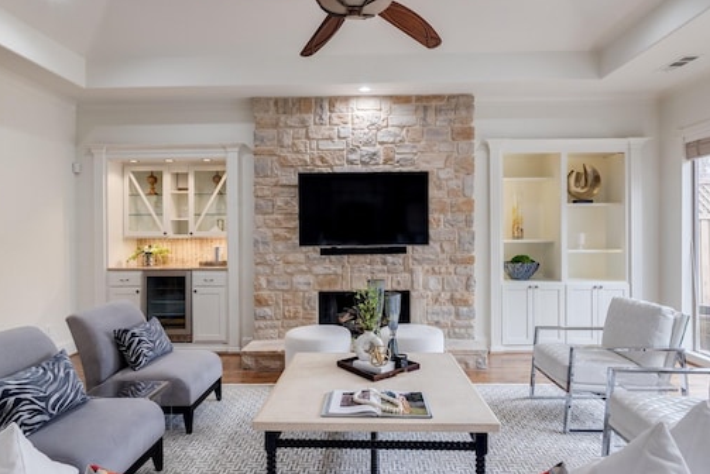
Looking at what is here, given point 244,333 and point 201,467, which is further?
point 244,333

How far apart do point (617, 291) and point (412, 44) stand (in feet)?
11.0

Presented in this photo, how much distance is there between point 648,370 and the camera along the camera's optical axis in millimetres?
2547

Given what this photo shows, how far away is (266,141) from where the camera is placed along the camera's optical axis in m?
5.00

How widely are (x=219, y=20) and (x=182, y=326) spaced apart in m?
3.27

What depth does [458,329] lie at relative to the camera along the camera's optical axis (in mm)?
4954

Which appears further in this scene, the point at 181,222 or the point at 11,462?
the point at 181,222

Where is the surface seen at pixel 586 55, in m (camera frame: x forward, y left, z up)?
(4.48, -2.18, 1.71)

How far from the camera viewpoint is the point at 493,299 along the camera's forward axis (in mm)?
5124

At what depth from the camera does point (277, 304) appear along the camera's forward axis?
16.4ft

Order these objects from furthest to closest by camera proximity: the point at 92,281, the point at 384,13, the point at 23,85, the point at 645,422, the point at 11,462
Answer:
the point at 92,281 > the point at 23,85 > the point at 384,13 > the point at 645,422 > the point at 11,462

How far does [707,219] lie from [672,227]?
1.10ft

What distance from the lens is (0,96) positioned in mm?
4248

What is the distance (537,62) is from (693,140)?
1.74 m

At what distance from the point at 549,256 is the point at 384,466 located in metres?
3.65

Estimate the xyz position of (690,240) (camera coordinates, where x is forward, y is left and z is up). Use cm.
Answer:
(478, -338, -4)

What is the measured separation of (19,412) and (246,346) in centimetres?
283

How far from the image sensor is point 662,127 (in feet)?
16.6

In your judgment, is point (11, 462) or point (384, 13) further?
point (384, 13)

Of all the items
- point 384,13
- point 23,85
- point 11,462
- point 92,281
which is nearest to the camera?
point 11,462

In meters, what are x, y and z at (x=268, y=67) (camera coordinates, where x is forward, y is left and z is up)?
(4.57, 0.83, 1.64)

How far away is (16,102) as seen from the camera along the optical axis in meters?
4.44

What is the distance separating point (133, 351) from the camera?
307 cm
